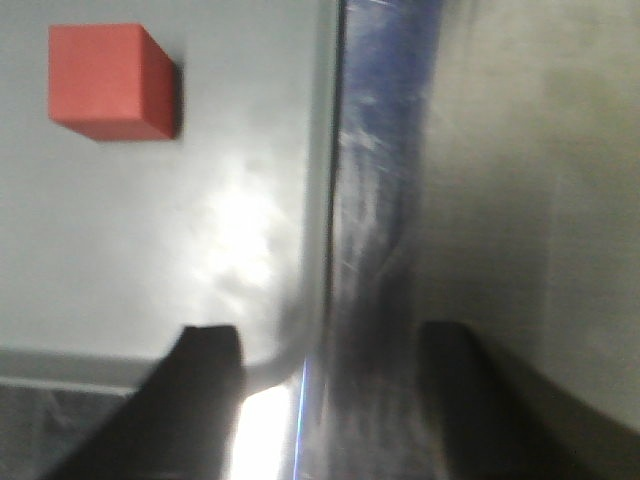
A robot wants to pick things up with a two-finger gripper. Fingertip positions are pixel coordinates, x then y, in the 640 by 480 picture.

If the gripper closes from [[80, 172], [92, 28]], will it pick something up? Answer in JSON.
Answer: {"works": true}

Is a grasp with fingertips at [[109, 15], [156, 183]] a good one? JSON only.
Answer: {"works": true}

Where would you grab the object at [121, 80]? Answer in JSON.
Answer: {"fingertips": [[100, 20], [160, 175]]}

